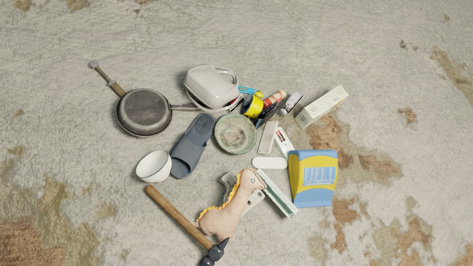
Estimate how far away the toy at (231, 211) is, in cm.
105.8
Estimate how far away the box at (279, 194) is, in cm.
116.9
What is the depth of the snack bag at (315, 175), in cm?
121.9
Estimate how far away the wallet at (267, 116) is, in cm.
125.6
